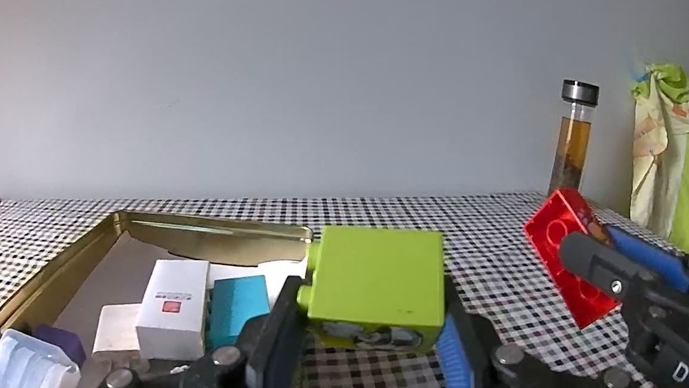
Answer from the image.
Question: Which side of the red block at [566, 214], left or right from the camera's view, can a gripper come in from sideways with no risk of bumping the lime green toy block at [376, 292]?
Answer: right

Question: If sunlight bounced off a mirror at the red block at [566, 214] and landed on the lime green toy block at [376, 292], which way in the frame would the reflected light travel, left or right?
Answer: left

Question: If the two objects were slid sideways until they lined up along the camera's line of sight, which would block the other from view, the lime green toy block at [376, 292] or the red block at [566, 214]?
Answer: the lime green toy block

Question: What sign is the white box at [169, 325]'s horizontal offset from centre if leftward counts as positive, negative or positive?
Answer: positive

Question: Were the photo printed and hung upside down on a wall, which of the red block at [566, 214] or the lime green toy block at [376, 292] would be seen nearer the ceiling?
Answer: the lime green toy block

